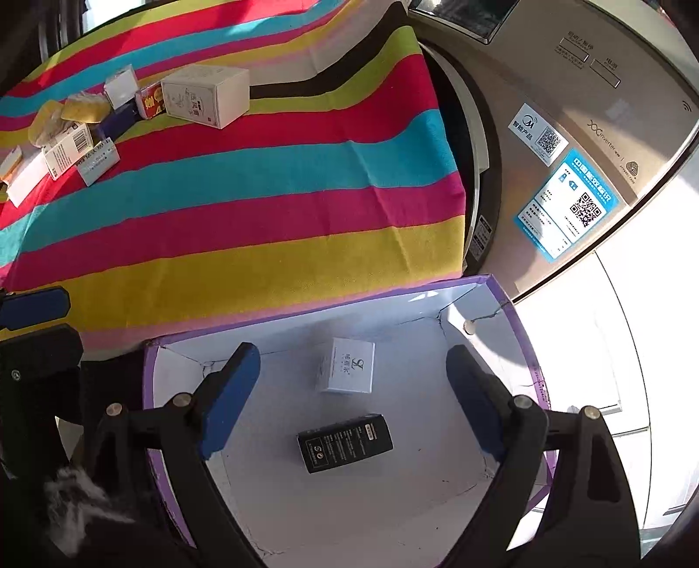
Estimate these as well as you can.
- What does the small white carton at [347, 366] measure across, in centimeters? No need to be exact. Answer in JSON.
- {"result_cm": 4}
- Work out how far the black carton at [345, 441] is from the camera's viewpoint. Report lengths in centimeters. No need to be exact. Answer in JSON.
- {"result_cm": 21}
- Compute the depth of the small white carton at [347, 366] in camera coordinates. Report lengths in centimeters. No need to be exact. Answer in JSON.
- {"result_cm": 20}
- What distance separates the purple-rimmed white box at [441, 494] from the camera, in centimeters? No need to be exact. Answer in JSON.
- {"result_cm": 22}
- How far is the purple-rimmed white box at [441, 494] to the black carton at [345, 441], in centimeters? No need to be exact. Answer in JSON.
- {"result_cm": 15}
